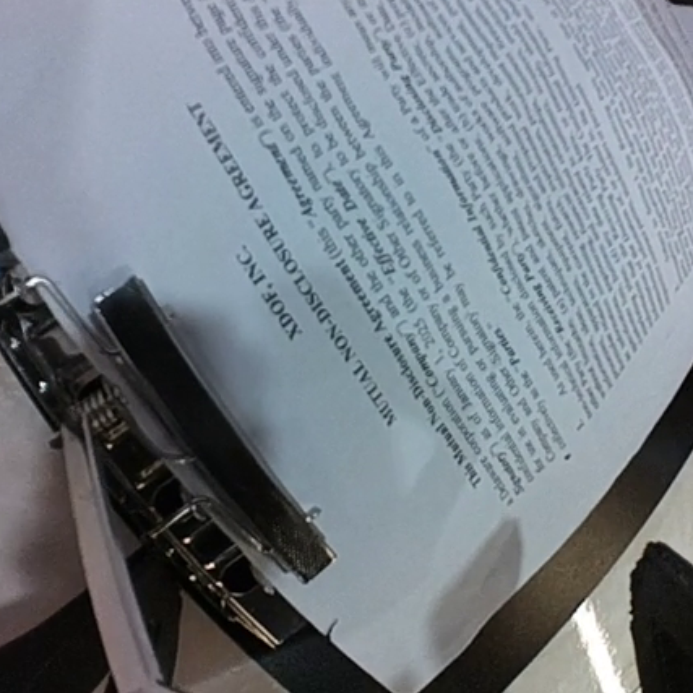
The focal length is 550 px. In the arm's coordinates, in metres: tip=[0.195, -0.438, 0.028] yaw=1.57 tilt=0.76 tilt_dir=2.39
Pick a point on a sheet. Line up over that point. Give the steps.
Sheet: pixel (437, 189)
Where the gripper would land: (351, 550)
Offset right in the picture: about 0.021 m
Offset up in the picture: about 0.081 m
Picture right, in the arm's axes = (cos(yaw), sin(yaw)) = (cos(1.57), sin(1.57)) = (0.001, 1.000)
Picture up, in the arm's axes = (-sin(yaw), cos(yaw)) = (-1.000, 0.001)
Move = offset right * picture right + offset up * picture up = 0.021 * (0.001, 1.000) + 0.081 * (-1.000, 0.001) = (-0.081, 0.021) m
Goal = tip + move = (0.195, -0.438) + (-0.081, 0.021) = (0.114, -0.417) m
Length of the move = sqrt((-0.081)^2 + 0.021^2) = 0.084 m
Lined up to begin with (within 0.02 m)? 0.084 >= 0.02, so no
